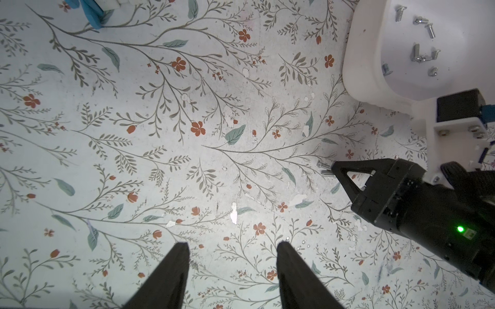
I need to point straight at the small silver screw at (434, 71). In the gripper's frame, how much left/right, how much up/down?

Move the gripper 12.3 in to the right and 2.9 in up.

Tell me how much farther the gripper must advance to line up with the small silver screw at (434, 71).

That'd be 9.2 in.

